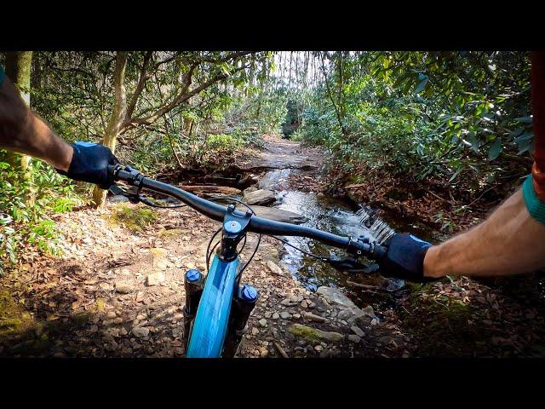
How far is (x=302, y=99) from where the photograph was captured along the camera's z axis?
2522 centimetres

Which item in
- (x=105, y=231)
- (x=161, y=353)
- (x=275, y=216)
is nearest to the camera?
(x=161, y=353)

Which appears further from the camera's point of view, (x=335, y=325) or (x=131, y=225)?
(x=131, y=225)

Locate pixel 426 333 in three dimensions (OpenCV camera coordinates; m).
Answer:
(1.61, 1.35, 2.90)

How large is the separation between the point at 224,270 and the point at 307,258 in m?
3.48

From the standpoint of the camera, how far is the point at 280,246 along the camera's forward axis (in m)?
4.88

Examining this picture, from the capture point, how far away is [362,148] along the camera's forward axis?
7.56 m

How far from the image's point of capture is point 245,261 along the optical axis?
418cm

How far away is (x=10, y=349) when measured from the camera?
2266 millimetres

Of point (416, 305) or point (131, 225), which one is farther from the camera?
point (131, 225)

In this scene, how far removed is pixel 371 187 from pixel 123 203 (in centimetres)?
590

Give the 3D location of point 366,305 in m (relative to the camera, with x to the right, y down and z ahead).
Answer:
(1.23, 1.32, 3.62)

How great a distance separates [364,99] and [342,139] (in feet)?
8.36

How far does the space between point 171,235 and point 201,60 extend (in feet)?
9.81

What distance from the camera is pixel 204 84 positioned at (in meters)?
5.04

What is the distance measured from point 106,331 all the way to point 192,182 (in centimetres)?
661

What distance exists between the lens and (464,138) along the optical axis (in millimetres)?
3512

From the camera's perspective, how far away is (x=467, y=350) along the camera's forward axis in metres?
2.54

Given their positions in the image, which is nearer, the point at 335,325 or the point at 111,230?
the point at 335,325

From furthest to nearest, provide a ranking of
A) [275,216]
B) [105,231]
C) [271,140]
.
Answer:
[271,140] > [275,216] > [105,231]

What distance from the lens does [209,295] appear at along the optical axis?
127cm

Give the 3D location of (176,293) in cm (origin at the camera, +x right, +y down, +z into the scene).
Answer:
(-114, 106, 329)

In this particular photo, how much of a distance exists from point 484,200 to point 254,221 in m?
5.05
